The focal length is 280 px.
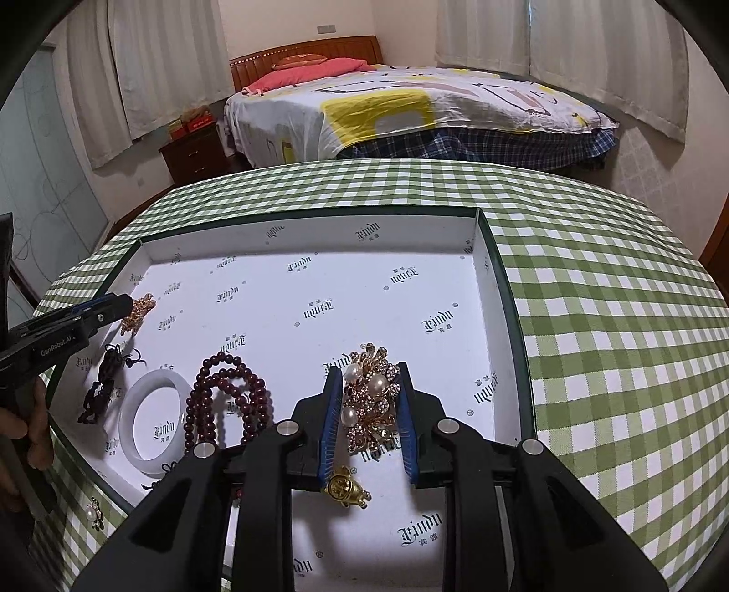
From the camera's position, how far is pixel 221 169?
1722 mm

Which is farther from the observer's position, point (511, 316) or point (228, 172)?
point (228, 172)

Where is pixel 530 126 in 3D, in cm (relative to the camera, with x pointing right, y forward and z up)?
(44.4, 55.3, 48.9)

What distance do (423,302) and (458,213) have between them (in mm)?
65

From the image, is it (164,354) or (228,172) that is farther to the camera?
(228,172)

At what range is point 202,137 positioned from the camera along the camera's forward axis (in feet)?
4.805

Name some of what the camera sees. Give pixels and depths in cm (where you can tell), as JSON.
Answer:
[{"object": "white bangle", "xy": [155, 424]}, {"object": "dark red bead string", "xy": [228, 401]}, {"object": "small gold charm", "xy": [346, 492], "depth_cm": 9.7}]

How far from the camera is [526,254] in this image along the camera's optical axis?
188mm

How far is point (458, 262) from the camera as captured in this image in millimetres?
183

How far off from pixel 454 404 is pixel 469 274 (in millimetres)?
89

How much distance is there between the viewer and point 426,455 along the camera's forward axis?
6.6cm

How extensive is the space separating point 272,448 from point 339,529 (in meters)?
0.063

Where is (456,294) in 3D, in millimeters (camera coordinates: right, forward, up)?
(54, 166, 7)

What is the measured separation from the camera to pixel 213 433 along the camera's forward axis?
11.3 cm

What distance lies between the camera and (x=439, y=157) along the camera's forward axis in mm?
480

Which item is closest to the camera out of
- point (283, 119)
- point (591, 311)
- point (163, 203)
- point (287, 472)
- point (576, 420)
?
point (287, 472)

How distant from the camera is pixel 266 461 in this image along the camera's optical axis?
0.060 m

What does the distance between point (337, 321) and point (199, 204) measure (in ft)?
1.221
